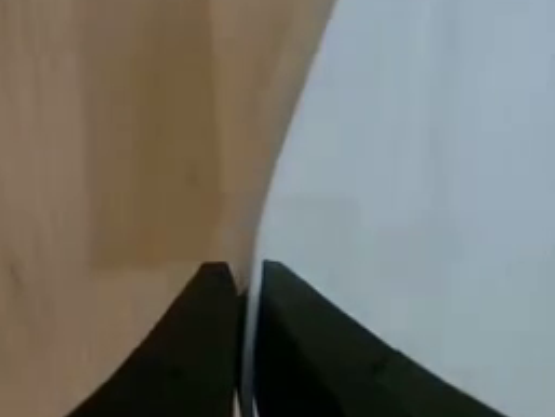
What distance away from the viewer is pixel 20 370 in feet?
0.66

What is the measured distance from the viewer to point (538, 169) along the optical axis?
182 mm

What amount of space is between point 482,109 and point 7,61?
136 millimetres

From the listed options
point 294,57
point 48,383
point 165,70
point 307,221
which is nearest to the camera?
point 307,221

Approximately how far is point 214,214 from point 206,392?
16.5cm

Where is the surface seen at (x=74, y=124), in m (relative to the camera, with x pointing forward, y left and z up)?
(0.212, 0.063, 0.026)

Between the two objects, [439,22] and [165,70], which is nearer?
[439,22]

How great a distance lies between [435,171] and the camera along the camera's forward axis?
0.583ft

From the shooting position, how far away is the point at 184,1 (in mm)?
231

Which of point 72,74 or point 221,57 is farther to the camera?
point 221,57

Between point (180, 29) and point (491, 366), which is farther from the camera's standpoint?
point (180, 29)

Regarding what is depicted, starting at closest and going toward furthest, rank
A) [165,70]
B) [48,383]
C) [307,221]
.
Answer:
[307,221] → [48,383] → [165,70]

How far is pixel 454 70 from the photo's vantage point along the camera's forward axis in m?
0.18

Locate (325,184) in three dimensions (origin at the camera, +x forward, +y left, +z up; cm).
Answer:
(17.3, -1.1, 0.6)

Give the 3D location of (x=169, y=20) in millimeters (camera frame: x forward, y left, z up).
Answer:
(228, 36, 62)

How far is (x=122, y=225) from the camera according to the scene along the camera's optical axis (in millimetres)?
217

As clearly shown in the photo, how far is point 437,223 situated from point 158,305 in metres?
0.09

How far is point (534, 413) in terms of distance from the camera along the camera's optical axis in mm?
187

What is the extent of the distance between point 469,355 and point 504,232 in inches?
1.21

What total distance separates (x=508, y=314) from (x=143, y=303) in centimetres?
10.4

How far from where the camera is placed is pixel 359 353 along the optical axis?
0.253ft

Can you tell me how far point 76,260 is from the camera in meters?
0.21

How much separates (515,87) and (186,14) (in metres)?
0.11
